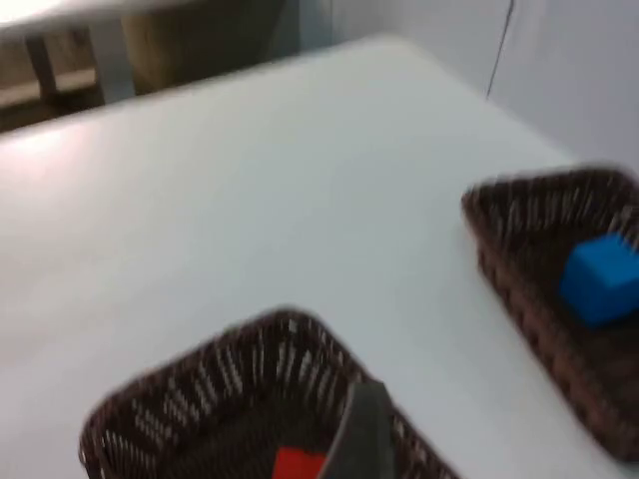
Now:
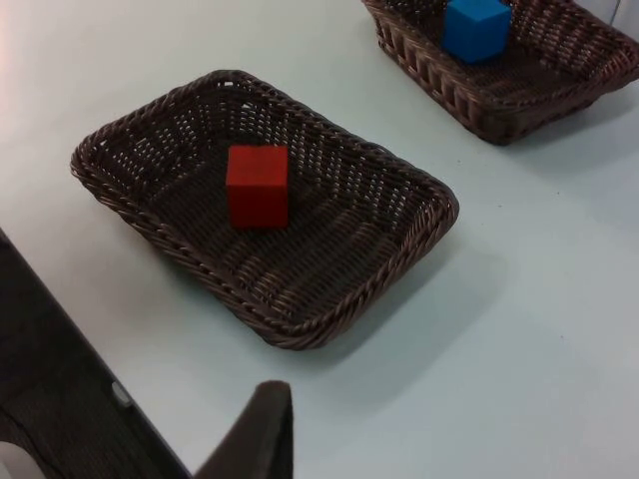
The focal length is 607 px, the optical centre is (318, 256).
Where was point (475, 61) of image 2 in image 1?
[595, 321]
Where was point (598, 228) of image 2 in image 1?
out of view
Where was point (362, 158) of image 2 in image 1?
out of view
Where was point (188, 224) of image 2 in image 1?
out of view
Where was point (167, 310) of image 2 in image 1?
out of view
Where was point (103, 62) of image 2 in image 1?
[161, 244]
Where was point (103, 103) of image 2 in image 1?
[149, 304]
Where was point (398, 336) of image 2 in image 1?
out of view
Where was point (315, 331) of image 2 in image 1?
out of view
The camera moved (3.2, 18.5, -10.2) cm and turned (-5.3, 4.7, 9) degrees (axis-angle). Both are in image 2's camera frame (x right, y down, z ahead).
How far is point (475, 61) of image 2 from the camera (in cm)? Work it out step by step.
In image 1: (595, 321)
Lens distortion: small
With the camera's turn undone = (595, 321) rotated by (5.3, -4.7, -9) degrees = (539, 225)
Disparity in y = 225 − 61 = 164 px
Pixels from centre = 225 − 256 = -31 px
Depth = (focal length × move down − pixels from centre × move ahead) ÷ disparity = (607 × 18.5 − (-31) × (-10.2)) ÷ 164 = (11229.5 − 316.2) ÷ 164 = 10913.3 ÷ 164 = 66.5 cm
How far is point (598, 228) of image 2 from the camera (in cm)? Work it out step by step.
In image 1: out of view, so can't triangulate
Depth by eye ≈ 52.9 cm
